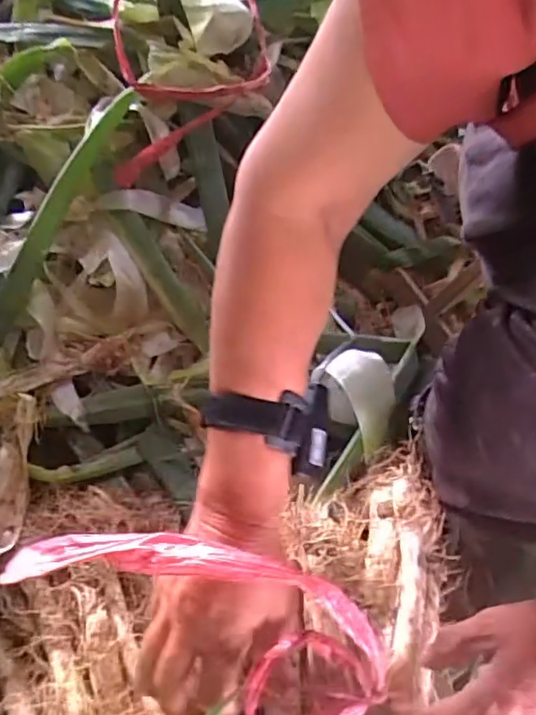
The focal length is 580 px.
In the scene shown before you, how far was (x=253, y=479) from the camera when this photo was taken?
0.36m

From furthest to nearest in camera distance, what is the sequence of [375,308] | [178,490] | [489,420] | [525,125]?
[375,308], [178,490], [489,420], [525,125]

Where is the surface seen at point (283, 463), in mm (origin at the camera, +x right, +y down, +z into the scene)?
(9, 67, 364)

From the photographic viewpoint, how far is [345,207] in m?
0.33

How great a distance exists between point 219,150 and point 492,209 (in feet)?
1.59

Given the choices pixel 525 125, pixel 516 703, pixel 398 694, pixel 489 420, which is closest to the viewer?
pixel 525 125

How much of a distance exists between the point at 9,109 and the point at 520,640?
79.9 cm

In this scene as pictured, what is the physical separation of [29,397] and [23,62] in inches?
18.09

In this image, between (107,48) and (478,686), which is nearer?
(478,686)

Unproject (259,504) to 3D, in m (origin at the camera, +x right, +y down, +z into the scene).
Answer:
(-0.005, 0.092, 0.363)

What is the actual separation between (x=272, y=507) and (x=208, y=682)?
0.11 meters

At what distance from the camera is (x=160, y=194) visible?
0.72 m

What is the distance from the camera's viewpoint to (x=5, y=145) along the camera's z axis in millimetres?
727

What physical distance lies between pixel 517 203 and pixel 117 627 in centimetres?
42.9

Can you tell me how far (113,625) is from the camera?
472 mm

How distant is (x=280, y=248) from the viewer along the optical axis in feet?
1.11

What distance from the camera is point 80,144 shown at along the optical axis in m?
0.69

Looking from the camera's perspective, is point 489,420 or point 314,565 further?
point 314,565

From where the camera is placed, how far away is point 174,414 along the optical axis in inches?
24.12

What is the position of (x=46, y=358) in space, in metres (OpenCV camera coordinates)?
(-0.246, 0.002, 0.634)

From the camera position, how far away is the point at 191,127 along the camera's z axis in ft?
2.31

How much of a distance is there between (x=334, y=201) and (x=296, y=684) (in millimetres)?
295

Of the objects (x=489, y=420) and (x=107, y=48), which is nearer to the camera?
(x=489, y=420)
